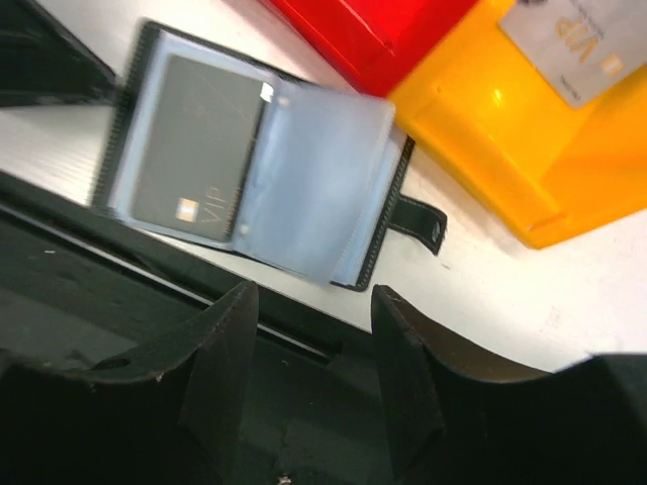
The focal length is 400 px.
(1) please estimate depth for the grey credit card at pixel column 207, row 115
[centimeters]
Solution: 20.7 cm.
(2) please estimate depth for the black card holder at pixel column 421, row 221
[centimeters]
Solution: 23.3 cm.
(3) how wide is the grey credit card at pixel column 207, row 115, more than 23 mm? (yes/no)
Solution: Yes.
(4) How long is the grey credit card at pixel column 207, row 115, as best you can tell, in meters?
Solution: 0.088 m.
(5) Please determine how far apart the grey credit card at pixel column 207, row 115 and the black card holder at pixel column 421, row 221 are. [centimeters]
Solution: 13.2 cm.
